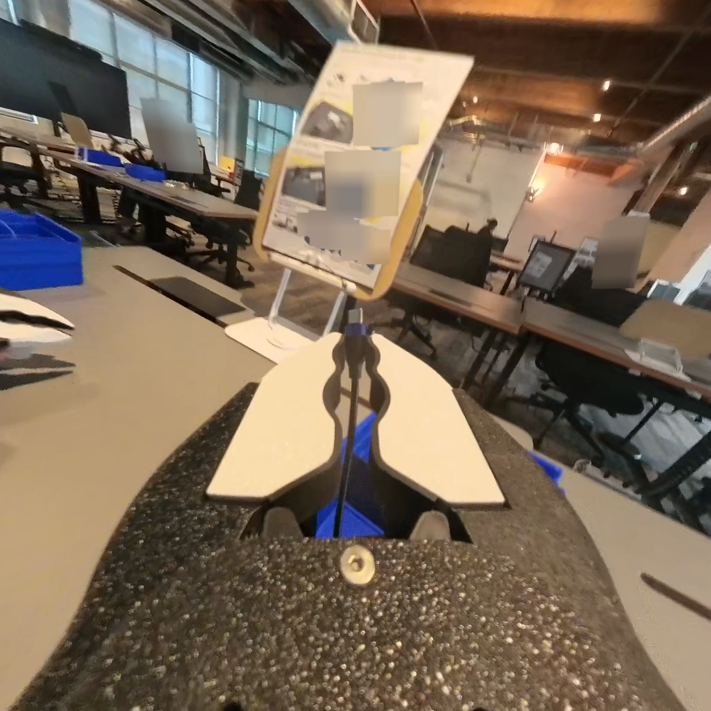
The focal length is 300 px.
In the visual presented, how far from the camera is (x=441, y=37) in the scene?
13.781 ft

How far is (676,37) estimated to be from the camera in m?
3.309

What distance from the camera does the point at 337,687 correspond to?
0.037 meters

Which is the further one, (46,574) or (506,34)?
(506,34)

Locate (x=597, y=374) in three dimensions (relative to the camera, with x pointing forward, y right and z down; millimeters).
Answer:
(1487, 1208, 93)

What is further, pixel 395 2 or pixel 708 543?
pixel 395 2

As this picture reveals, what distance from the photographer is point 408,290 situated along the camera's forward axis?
5.635 ft

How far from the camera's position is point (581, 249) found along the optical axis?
11.611 feet

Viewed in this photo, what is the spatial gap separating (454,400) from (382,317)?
10.577 ft

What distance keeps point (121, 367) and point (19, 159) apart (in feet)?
17.132

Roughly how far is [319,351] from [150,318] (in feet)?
2.126

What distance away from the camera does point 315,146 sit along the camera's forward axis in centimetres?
58.7

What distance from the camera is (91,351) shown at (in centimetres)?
47.7

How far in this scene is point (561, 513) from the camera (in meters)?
0.060

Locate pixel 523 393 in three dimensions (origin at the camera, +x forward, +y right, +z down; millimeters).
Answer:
(2475, 1393, 312)

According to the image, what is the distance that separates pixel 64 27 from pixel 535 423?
26.949ft

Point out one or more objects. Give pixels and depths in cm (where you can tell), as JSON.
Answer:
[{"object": "grey table", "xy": [115, 384], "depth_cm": 43.0}, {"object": "usb cable", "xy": [354, 348]}]
